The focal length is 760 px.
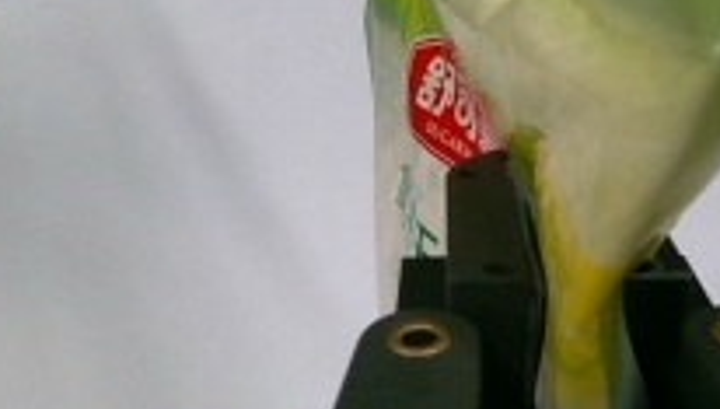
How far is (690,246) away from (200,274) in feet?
0.797

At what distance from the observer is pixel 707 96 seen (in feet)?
0.202

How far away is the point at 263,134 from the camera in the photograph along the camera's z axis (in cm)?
45.0

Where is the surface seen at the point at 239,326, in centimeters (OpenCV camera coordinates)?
(-5.4, 5.6, 36.4)

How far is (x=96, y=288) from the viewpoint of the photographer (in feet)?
1.270

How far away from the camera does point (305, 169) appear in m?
0.429

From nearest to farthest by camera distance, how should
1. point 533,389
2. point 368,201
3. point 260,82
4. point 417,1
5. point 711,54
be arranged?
point 711,54
point 533,389
point 417,1
point 368,201
point 260,82

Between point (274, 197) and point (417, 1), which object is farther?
point (274, 197)

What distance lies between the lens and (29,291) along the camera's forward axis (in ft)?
1.275

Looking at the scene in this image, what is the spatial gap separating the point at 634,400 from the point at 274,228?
0.333 metres

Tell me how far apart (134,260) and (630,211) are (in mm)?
352

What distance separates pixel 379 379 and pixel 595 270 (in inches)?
1.01

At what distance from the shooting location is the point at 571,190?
7.8cm

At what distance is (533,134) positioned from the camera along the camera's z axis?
0.087m

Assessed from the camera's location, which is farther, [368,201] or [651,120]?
[368,201]

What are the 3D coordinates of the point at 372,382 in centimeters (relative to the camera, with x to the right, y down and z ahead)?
(0.1, 1.5, 6.5)

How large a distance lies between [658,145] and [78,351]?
1.119ft

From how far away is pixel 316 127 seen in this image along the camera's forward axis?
45.0 centimetres

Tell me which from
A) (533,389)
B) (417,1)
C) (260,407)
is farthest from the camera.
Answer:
(260,407)

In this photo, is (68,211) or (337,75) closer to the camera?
(68,211)

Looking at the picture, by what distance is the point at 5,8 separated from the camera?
1.807ft

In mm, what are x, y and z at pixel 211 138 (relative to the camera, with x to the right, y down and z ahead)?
(-83, -39, 450)

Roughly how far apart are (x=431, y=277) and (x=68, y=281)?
1.104 feet
